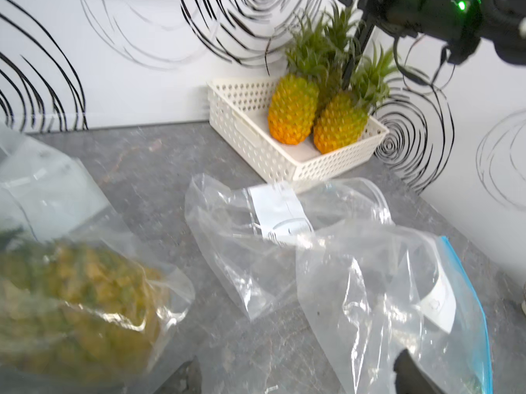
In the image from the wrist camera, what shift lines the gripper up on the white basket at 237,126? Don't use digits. left ten centimetres, then up two centimetres
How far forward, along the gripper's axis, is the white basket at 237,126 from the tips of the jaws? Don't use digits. forty-three centimetres
